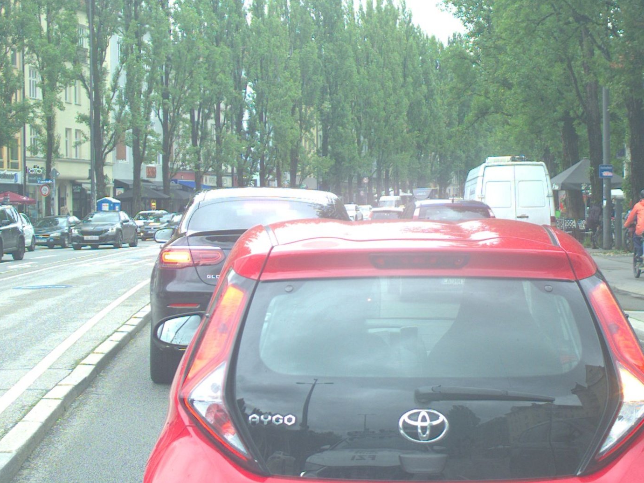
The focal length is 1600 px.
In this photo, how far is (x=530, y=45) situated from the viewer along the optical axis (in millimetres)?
49461

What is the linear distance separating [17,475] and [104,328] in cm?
915

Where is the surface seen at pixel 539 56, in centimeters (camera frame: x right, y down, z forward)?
(708, -600, 5214)

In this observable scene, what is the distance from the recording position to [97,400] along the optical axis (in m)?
12.1

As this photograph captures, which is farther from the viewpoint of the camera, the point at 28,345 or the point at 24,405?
the point at 28,345

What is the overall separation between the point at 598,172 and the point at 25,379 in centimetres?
4617

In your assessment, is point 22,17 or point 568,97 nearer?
point 568,97

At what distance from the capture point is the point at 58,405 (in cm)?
1117

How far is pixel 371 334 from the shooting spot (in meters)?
5.41

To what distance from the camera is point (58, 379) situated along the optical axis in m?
12.7

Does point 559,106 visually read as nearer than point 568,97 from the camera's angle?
Yes

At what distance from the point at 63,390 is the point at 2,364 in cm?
205

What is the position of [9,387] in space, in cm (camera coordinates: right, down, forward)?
(-239, 111, 1216)

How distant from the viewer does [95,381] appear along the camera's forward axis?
42.0 ft

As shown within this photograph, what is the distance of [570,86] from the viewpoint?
52.5 m

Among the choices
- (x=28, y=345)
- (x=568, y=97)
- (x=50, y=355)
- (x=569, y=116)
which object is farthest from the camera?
(x=568, y=97)

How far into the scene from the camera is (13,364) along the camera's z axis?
1391cm

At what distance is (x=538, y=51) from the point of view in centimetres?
5245

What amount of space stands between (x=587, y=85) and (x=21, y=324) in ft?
129

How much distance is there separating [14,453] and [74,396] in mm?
2669

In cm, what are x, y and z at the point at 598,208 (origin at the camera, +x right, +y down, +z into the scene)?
(1069, -128, 6177)

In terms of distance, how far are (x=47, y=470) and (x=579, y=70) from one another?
151 feet

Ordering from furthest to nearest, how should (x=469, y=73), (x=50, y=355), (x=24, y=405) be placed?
(x=469, y=73) → (x=50, y=355) → (x=24, y=405)
